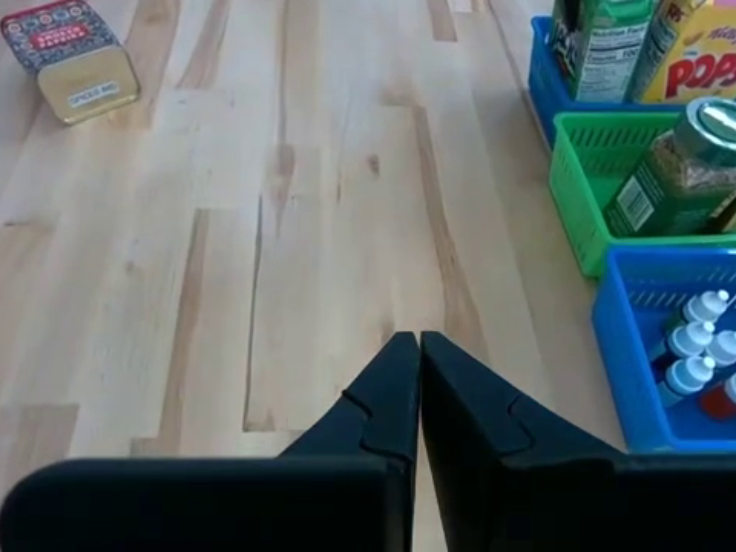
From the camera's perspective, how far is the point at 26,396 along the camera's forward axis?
0.27 meters

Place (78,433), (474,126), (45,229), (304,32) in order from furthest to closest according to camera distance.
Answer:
(304,32) > (474,126) > (45,229) > (78,433)

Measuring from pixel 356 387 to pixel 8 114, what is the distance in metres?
0.44

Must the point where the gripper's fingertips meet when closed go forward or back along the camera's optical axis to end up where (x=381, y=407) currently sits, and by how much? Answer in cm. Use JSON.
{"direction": "back", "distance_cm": 3.8}

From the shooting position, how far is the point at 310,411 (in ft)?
0.91

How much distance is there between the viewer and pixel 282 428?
272 mm

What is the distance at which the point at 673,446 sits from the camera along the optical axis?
221mm

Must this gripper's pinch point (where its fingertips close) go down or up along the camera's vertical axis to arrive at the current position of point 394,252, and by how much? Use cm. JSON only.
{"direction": "up", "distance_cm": 3.4}

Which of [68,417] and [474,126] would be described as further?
[474,126]

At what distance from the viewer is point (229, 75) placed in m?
0.43

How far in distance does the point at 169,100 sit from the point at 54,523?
0.43 m

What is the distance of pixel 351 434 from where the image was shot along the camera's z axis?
0.06m

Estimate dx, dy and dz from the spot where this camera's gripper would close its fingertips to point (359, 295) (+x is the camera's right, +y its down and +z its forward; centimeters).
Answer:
(-1.9, -0.6, 21.1)

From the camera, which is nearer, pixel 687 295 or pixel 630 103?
pixel 687 295

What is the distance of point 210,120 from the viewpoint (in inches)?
15.68

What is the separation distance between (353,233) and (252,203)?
0.08m

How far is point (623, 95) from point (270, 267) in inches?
11.00

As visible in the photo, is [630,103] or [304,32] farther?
[304,32]

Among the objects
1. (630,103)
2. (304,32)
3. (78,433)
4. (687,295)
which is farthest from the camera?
(304,32)

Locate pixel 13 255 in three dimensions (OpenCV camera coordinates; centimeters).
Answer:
(-22.6, -1.3, 32.1)

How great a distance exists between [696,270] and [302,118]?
0.986ft

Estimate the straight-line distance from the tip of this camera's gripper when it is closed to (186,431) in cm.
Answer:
20.4

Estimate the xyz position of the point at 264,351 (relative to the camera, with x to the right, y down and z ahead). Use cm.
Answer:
(-6.1, 4.4, 29.5)

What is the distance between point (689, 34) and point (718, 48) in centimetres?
2.7

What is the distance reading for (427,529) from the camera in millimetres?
248

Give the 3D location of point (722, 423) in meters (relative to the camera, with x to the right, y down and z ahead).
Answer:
(0.206, 0.086, 0.281)

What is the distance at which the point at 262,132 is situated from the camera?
1.293 feet
